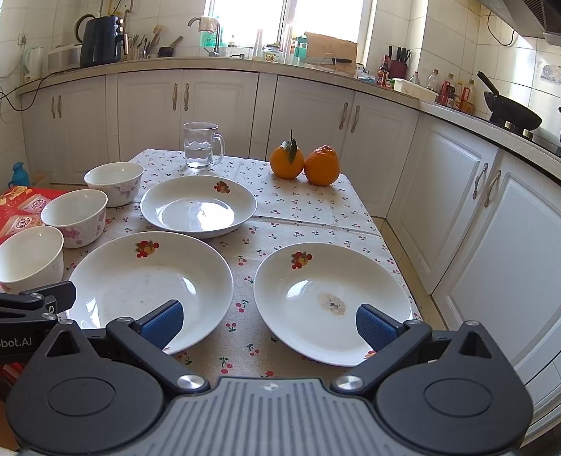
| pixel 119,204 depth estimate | 39.5 cm |
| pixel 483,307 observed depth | 69.8 cm |
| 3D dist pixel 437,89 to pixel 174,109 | 152.4 cm |
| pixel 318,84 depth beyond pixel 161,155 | 52.1 cm |
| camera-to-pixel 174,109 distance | 120.3 cm |
